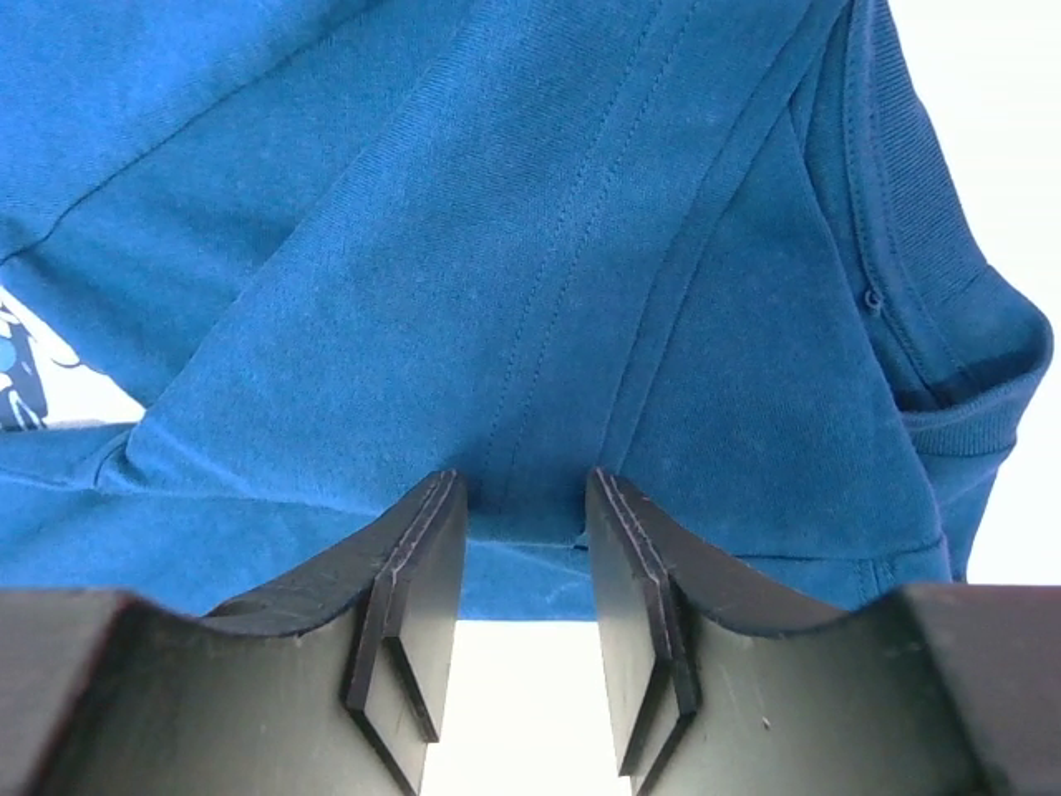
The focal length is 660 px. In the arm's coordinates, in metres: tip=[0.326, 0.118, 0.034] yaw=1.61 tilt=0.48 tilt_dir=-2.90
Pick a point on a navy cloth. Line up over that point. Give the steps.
Navy cloth: pixel (521, 244)
Going straight down, the gripper lands at: (515, 473)
Offset right in the picture ≈ 0.001 m
Offset up in the picture ≈ 0.052 m
Picture right, in the arm's axes = (cos(yaw), sin(yaw)) = (cos(1.61), sin(1.61)) = (-0.039, 0.999)
Picture up, in the arm's axes = (-sin(yaw), cos(yaw)) = (-0.999, -0.039)
Move = offset right * picture right + offset up * picture up = 0.001 * (-0.039, 0.999) + 0.052 * (-0.999, -0.039) = (-0.052, -0.001) m
Target = tip + move = (0.326, 0.118) + (-0.052, -0.001) = (0.274, 0.117) m
Length of the move = sqrt((-0.052)^2 + (-0.001)^2) = 0.052 m
Lined up before the move (within 0.02 m)? 0.052 >= 0.02, so no
